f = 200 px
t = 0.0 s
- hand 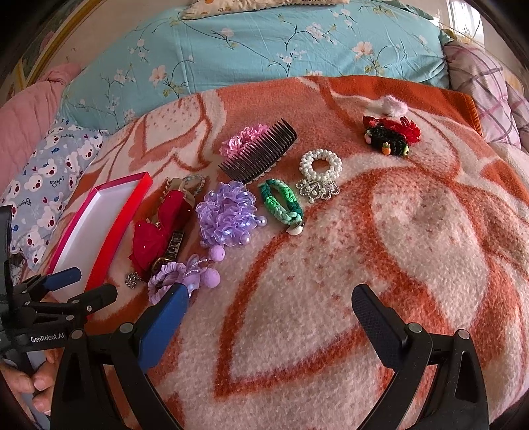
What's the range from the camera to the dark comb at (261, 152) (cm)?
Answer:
about 28.1 centimetres
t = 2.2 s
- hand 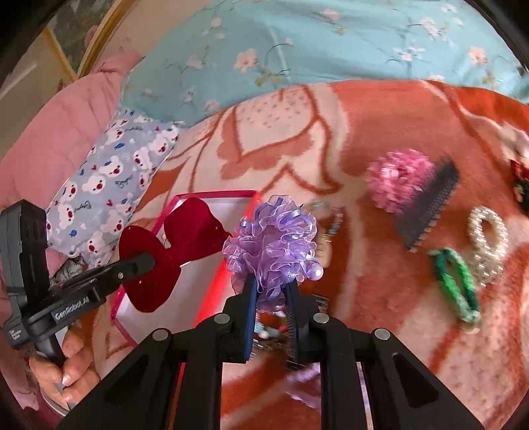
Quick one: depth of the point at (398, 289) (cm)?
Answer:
about 16.0 centimetres
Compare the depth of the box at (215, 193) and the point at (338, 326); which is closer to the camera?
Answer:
the point at (338, 326)
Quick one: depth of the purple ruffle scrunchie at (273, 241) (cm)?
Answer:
about 12.0 centimetres
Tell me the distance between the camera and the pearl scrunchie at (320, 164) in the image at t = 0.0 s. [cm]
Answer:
about 26.1 centimetres
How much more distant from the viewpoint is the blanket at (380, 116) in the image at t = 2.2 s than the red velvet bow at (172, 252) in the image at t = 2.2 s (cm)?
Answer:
about 11.3 centimetres
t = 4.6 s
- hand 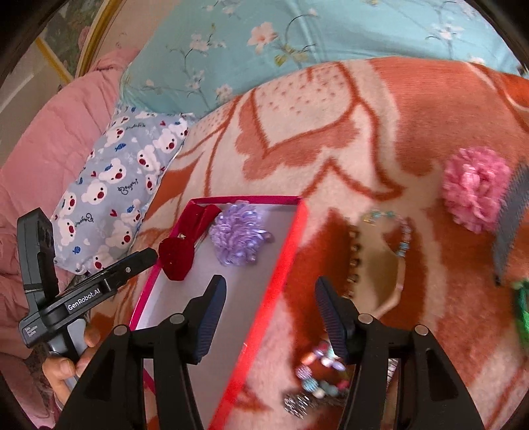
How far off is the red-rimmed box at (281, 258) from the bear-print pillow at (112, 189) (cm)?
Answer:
about 44.9 centimetres
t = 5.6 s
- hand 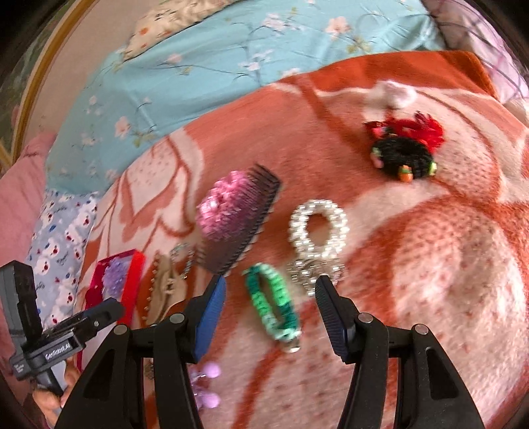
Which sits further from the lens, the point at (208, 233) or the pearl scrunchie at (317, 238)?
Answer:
the point at (208, 233)
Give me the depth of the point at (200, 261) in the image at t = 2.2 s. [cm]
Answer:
about 28.8 centimetres
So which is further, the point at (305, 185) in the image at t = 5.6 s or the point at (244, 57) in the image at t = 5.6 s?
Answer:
the point at (244, 57) in the image at t = 5.6 s
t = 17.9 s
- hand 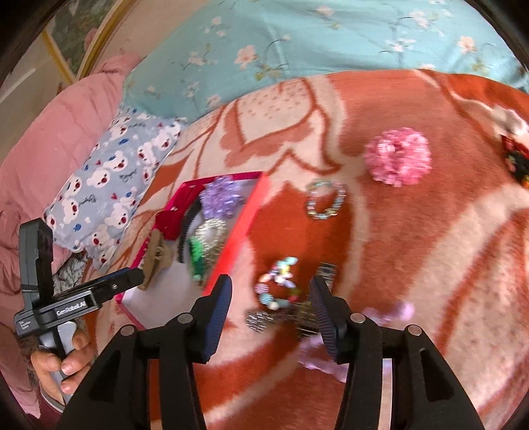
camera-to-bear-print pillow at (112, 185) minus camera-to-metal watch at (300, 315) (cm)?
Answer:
about 25.3 centimetres
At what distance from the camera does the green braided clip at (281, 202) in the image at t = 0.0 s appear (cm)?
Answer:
about 23.3 centimetres
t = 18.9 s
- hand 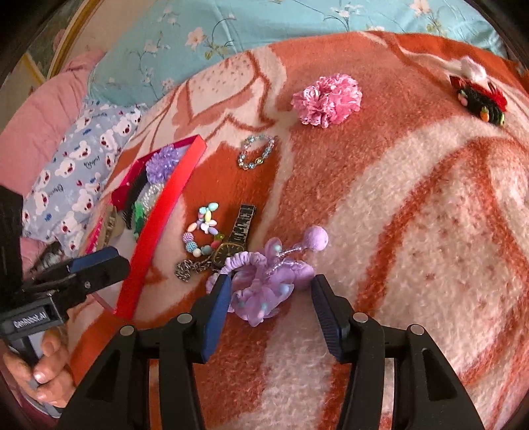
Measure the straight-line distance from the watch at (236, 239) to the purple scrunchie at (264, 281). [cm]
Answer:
about 8.6 centimetres
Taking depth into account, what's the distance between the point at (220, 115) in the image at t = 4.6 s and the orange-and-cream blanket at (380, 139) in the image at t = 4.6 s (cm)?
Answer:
about 36.5 centimetres
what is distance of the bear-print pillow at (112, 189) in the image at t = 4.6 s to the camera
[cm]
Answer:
about 38.0 centimetres
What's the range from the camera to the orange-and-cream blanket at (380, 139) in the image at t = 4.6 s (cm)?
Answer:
about 23.2 centimetres
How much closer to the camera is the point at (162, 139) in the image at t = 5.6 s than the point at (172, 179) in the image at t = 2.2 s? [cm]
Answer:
8.5 centimetres
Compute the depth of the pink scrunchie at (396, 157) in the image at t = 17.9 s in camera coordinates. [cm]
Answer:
about 20.3 centimetres
